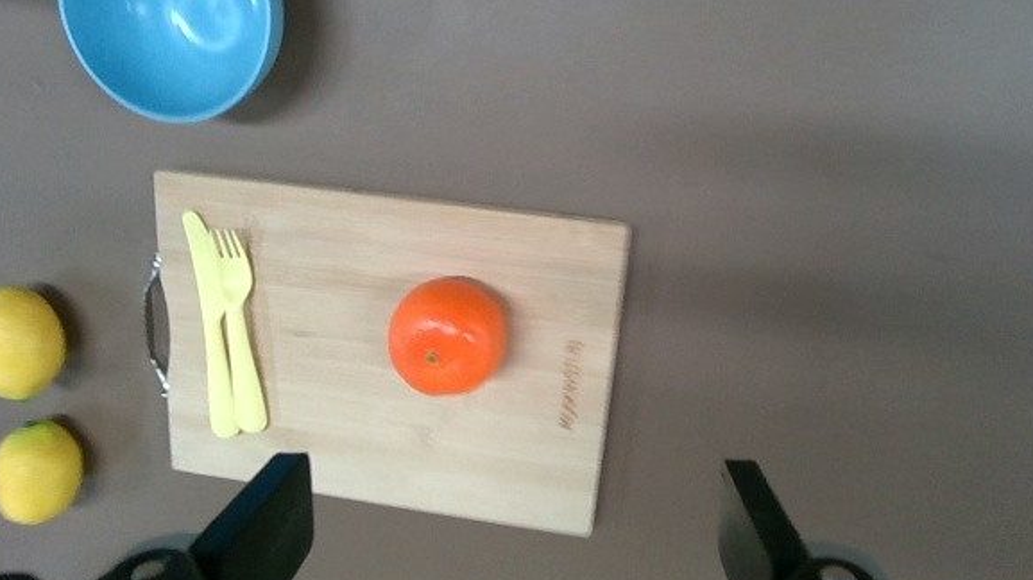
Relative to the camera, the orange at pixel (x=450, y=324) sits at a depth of 16.9 inches.
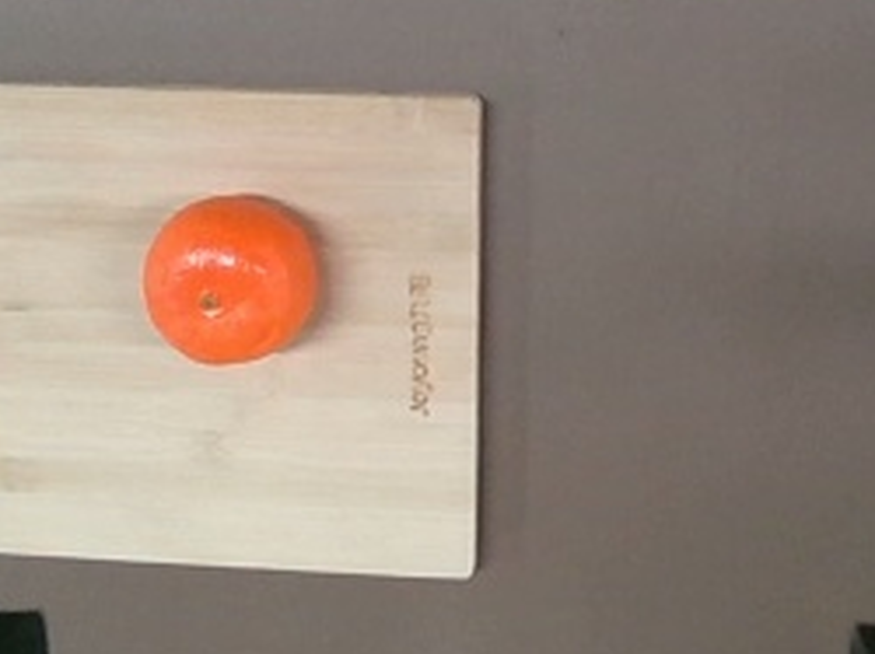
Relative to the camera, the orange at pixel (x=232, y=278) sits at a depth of 23.1 inches.
